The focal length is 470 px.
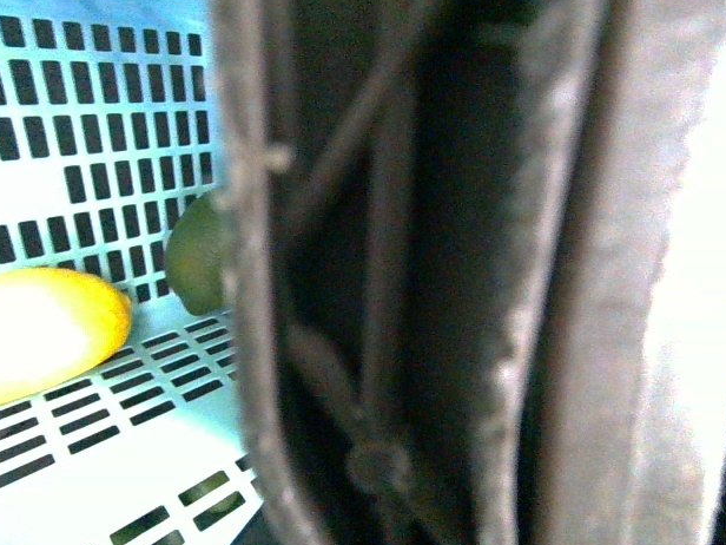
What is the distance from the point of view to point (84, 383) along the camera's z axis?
248 mm

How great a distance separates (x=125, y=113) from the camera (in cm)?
25.4

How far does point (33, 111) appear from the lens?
0.23 meters

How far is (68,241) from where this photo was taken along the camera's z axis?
10.04 inches

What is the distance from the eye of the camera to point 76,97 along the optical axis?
0.24 metres

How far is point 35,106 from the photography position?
0.739 ft

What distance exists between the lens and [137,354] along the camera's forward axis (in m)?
0.27
